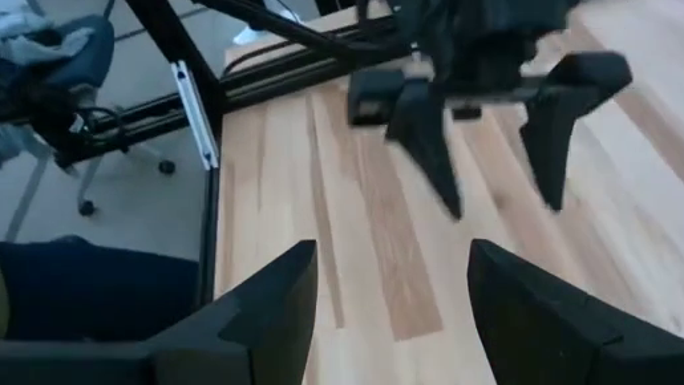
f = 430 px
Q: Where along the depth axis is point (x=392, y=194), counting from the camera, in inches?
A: 19.6 inches
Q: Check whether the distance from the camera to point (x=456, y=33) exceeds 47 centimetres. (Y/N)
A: N
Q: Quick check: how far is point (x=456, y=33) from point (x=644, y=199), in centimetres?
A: 28.1 centimetres
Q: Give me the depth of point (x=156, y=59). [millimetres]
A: 2706 millimetres
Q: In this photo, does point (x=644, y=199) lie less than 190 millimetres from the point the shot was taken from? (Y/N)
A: N
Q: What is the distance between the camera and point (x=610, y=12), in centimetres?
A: 56.9 centimetres
